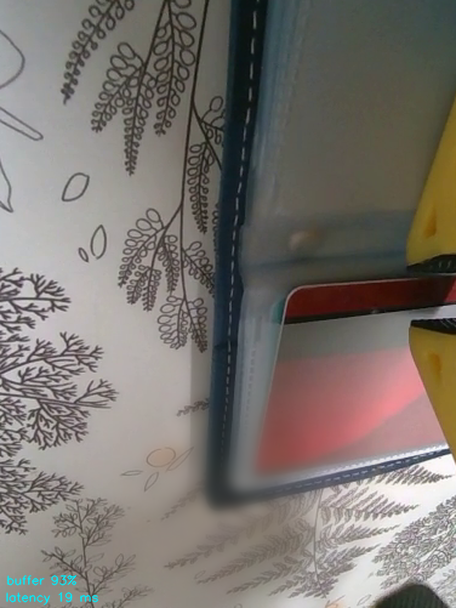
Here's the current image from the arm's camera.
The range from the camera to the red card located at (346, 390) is 109 millimeters.
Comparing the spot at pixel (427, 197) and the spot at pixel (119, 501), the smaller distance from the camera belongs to the spot at pixel (427, 197).
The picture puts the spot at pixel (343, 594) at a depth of 206 millimeters.
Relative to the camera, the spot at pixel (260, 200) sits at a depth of 78 millimeters.
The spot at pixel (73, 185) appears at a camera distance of 74 millimeters.
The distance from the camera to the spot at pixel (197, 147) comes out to 76 millimeters.
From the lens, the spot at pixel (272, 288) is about 86 millimeters away.
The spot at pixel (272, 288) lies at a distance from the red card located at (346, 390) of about 38 millimeters.
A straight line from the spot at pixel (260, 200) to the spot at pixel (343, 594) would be 199 millimeters long.
